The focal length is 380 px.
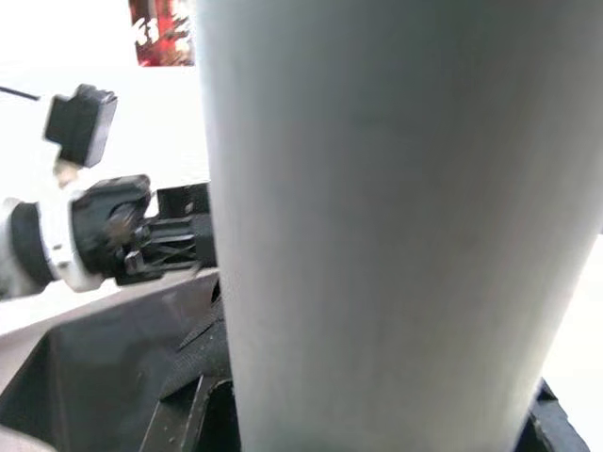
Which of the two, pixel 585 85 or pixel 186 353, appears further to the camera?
pixel 186 353

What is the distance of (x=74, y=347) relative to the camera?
0.309 metres

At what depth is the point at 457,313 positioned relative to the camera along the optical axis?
0.149ft

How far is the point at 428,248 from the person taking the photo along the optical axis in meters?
0.042

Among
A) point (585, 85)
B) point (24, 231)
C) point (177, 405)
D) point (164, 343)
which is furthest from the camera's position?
point (164, 343)

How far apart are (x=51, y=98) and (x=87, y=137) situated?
24 millimetres

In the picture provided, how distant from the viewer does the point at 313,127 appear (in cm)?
4.0

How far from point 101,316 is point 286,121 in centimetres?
35.8

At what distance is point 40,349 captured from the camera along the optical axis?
11.98 inches

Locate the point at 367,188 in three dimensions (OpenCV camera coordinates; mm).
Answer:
(7, -3, 41)

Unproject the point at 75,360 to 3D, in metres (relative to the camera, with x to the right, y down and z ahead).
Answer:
(-0.175, 0.108, 0.300)

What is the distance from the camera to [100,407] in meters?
0.267

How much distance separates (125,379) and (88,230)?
14.4 centimetres

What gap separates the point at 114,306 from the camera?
0.351m

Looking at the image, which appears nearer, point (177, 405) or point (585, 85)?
point (585, 85)

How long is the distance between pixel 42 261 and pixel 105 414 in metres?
0.126

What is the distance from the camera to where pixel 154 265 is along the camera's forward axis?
0.723ft

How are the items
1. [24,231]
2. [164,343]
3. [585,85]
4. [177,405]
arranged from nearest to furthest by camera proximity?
1. [585,85]
2. [177,405]
3. [24,231]
4. [164,343]

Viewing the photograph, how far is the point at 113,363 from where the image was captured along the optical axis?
0.982 feet

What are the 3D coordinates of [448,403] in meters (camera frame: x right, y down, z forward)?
(0.020, 0.025, 0.052)

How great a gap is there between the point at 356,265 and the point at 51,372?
1.085 ft

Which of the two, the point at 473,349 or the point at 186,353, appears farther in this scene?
the point at 186,353

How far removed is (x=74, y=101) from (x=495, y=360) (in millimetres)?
221
